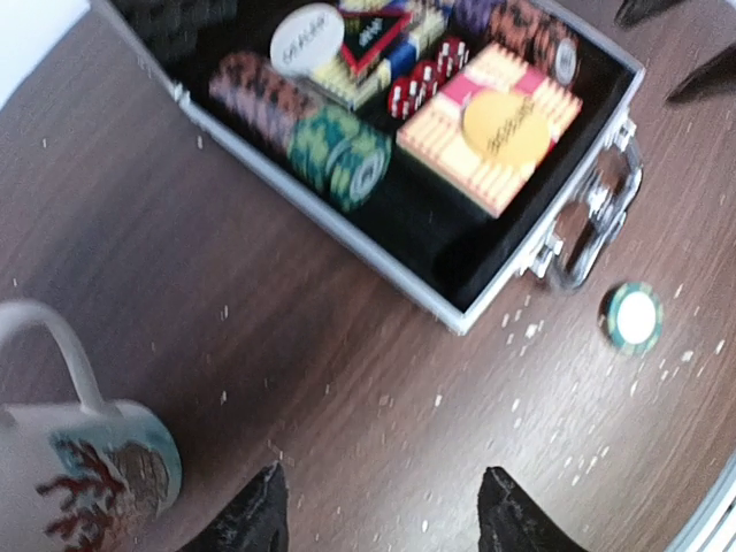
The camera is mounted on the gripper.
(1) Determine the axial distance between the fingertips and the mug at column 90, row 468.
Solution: Close to 1.3 cm.
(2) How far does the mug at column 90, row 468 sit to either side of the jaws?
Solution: It comes to 12.1 cm to the left.
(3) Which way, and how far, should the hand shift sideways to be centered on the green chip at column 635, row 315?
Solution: About 14.3 cm to the right, I think.
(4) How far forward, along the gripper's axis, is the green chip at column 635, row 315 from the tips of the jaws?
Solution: Looks like 10.1 cm.
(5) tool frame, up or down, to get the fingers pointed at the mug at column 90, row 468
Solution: Move down.
